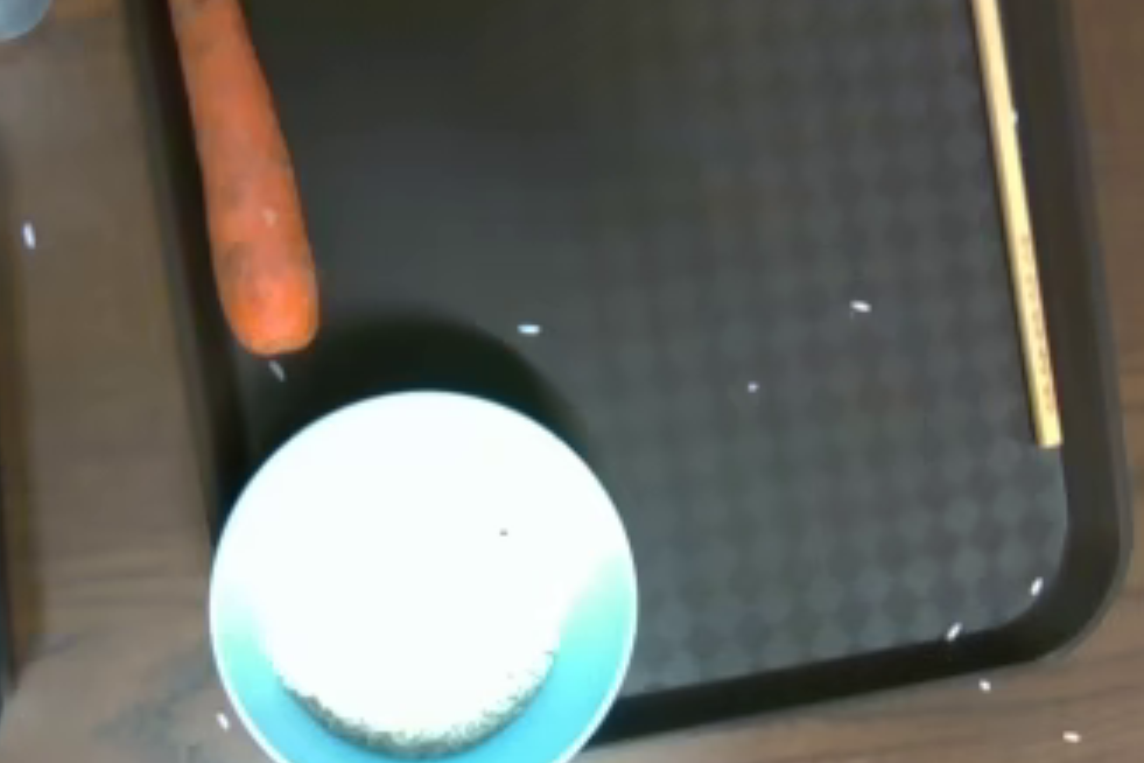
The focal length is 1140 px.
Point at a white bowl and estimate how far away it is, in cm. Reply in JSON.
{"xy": [425, 470], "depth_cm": 34.5}
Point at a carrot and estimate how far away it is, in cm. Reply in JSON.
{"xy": [260, 253], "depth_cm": 32.8}
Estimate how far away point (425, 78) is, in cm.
35.9
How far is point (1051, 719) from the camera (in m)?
0.40
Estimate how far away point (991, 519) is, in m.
0.39
